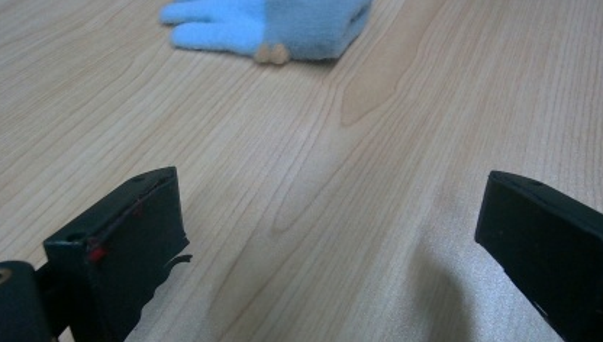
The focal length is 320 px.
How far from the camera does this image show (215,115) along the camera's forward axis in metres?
0.153

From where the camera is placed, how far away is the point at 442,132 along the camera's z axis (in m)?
0.140

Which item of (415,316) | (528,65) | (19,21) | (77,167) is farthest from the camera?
(19,21)

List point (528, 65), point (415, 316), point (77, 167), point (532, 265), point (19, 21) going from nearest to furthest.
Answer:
point (532, 265) < point (415, 316) < point (77, 167) < point (528, 65) < point (19, 21)

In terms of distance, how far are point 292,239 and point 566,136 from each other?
0.411 ft

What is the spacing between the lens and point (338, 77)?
6.44 inches

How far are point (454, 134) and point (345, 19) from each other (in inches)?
3.05

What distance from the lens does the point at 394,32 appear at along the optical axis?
18.2 centimetres

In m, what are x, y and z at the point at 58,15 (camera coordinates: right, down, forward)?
(-0.169, -0.109, 0.217)

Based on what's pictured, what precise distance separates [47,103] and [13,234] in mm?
78

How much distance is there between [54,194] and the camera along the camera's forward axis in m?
0.133

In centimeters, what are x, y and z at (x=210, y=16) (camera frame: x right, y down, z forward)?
(-5.4, -9.2, 18.6)

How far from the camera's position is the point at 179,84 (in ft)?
0.549

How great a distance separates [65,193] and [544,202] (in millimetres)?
167

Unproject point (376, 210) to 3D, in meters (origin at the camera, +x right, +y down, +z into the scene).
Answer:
(0.028, 0.015, 0.120)

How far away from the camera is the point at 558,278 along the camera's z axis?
0.065m

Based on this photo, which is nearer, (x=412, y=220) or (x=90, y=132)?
(x=412, y=220)

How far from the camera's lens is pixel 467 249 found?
110 millimetres

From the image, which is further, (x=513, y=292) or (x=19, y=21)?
(x=19, y=21)

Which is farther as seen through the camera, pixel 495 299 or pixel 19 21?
pixel 19 21

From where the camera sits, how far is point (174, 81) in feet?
0.555

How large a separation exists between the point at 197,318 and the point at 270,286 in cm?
2.5

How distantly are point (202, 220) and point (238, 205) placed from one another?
15mm
